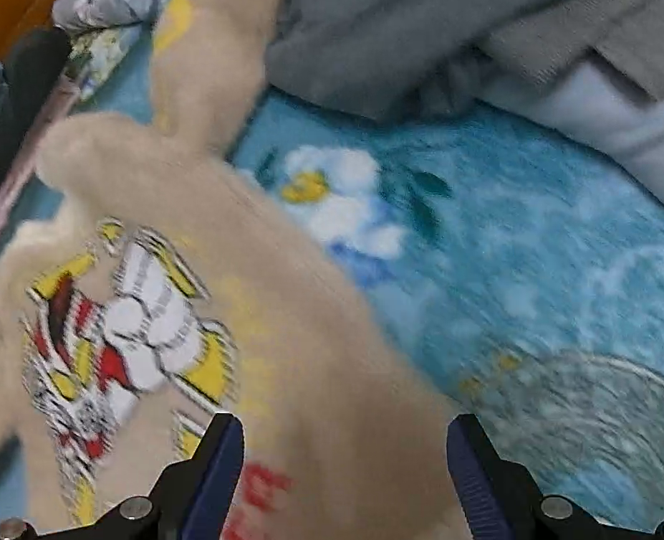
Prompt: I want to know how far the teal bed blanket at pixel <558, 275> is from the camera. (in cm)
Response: Approximately 15.6 cm

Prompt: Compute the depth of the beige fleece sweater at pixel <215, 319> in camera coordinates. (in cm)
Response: Approximately 20.7 cm

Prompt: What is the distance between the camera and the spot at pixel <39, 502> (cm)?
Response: Approximately 24.7 cm

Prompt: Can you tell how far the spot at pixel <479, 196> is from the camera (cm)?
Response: Approximately 18.3 cm

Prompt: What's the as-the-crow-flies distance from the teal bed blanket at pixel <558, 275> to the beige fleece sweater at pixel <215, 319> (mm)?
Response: Approximately 154 mm

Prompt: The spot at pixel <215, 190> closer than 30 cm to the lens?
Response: Yes

